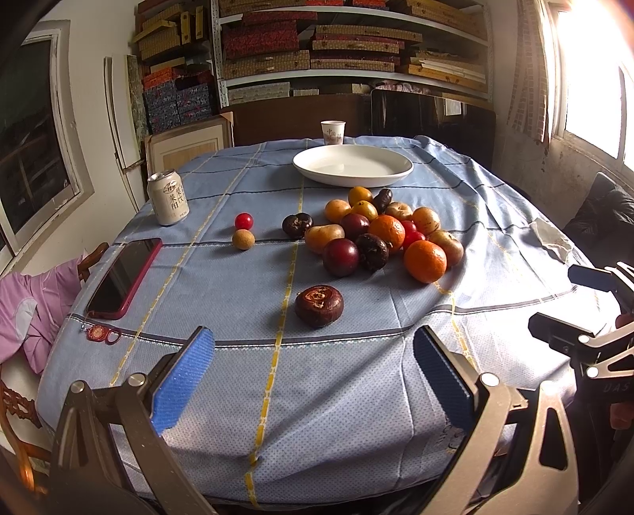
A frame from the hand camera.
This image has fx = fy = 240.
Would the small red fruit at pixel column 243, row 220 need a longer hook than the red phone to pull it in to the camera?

yes

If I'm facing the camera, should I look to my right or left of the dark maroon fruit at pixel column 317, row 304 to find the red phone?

right

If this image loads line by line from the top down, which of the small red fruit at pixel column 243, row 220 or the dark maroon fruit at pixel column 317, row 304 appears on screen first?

the small red fruit

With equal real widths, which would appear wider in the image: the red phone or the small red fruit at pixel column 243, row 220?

the red phone

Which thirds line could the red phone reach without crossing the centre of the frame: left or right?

left

